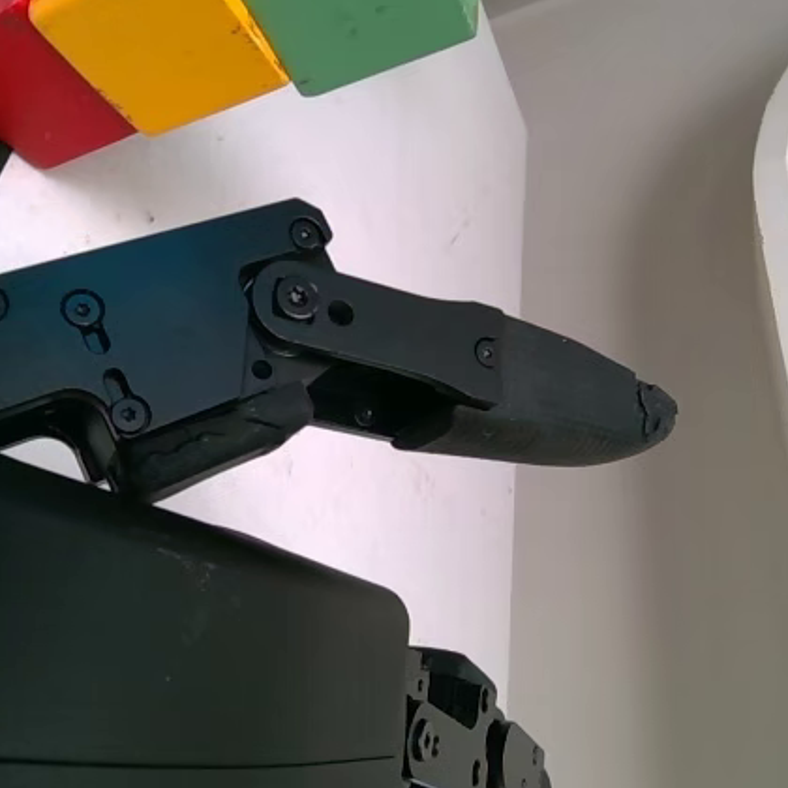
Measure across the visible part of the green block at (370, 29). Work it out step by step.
True size ≈ 5.4 cm
Edges: (263, 29), (475, 29)
Size in the image = 475 − 263 = 212 px
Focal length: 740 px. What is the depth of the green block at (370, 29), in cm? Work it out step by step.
Depth = focal length × true size / size in the image = 740 × 5.4 / 212 = 18.8 cm
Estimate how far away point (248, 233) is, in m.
0.088
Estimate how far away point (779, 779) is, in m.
0.570
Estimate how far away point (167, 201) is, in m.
0.292
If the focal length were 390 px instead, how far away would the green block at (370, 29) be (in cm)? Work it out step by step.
Depth = focal length × true size / size in the image = 390 × 5.4 / 212 = 9.9 cm
